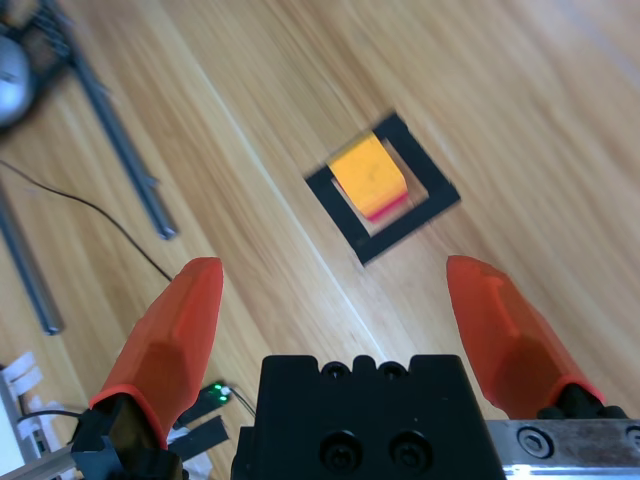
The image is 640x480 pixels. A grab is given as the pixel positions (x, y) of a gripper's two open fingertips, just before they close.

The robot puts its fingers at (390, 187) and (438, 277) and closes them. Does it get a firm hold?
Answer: No

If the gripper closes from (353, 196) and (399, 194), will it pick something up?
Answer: No

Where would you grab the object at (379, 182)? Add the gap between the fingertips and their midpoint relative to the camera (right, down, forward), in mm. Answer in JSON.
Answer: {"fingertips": [[338, 201], [406, 157]], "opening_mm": 62, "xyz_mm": [40, -53, 304]}

